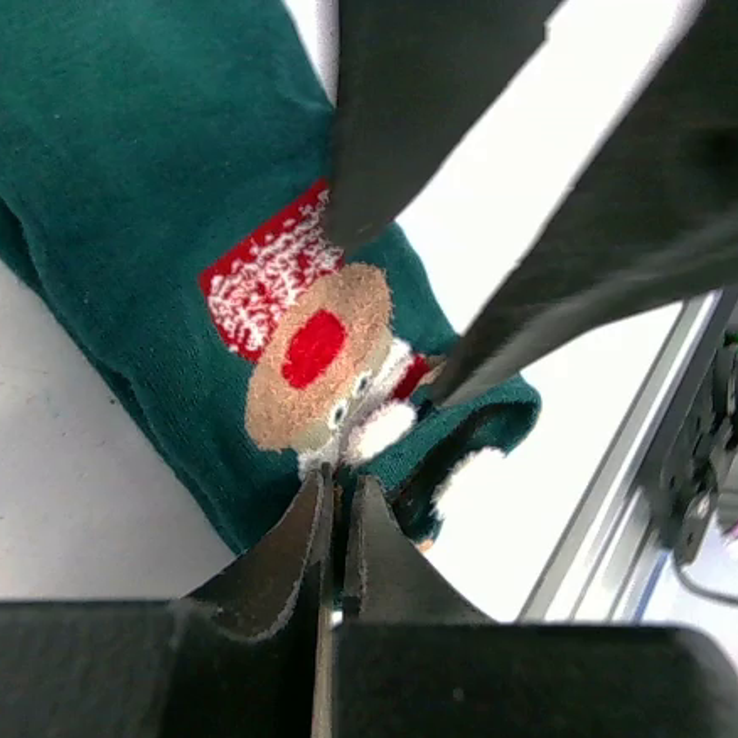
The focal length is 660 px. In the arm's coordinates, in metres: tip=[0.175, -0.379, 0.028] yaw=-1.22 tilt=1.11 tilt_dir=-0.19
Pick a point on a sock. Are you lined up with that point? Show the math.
Sock: at (130, 147)
Going straight down, the gripper lands at: (302, 480)
Error right in the picture ~ -0.049 m
Error up in the picture ~ 0.065 m
Picture right, in the arm's axes = (cos(yaw), sin(yaw)) = (cos(-1.22), sin(-1.22)) = (0.344, -0.939)
Picture up, in the arm's axes = (-sin(yaw), cos(yaw)) = (0.939, 0.344)
Move = error right * picture right + error up * picture up = -0.049 * (0.344, -0.939) + 0.065 * (0.939, 0.344) = (0.044, 0.068) m
Goal = tip + move = (0.175, -0.379) + (0.044, 0.068) = (0.219, -0.311) m
Distance to move = sqrt(0.044**2 + 0.068**2) = 0.081 m
Lined up (within 0.02 m)? 0.081 >= 0.02, so no
